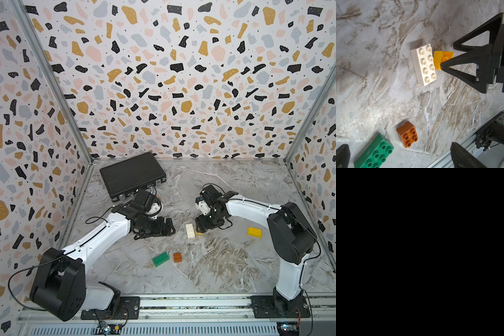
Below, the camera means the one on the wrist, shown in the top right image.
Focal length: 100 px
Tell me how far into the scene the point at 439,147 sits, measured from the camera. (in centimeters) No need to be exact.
30 cm

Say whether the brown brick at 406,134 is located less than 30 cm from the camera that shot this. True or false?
true

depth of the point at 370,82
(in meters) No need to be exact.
0.16 m

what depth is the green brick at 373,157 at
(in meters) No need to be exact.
0.16 m

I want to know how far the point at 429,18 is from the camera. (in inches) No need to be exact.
8 in

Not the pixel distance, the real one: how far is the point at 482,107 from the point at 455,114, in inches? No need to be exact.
6 in

